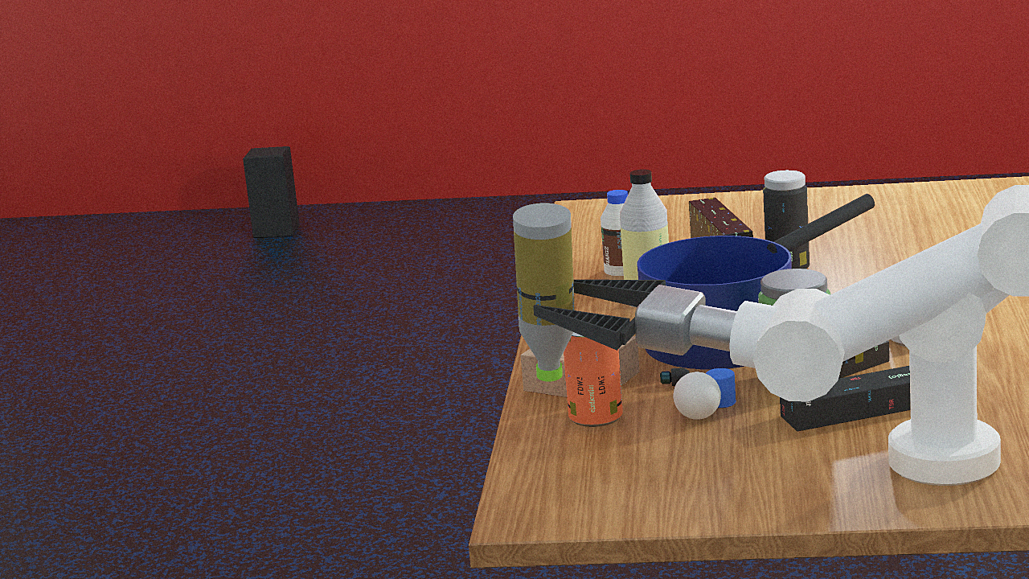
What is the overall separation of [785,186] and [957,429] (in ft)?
2.349

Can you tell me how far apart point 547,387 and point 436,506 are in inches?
47.15

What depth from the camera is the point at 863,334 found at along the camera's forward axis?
2.069m

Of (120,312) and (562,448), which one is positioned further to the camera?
(120,312)

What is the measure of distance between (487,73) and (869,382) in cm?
316.8

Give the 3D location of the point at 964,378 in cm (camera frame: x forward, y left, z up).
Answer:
(211.8, -48.4, -9.6)

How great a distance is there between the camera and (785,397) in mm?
2079

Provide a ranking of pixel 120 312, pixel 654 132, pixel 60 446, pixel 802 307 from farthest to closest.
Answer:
1. pixel 654 132
2. pixel 120 312
3. pixel 60 446
4. pixel 802 307

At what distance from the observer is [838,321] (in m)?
2.069

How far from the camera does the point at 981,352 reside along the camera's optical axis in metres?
2.486

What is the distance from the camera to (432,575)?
132.27 inches

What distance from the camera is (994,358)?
8.087ft

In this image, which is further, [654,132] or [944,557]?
[654,132]

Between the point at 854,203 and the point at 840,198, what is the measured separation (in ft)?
1.649

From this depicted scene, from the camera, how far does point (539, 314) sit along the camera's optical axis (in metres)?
2.204

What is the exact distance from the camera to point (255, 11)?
5.402 meters

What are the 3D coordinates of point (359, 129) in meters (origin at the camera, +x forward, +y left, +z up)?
(5.479, 0.431, 0.447)

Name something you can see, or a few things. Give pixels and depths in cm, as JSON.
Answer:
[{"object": "jar", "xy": [786, 211], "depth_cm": 278.8}, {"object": "plug", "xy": [673, 375], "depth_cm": 245.3}]
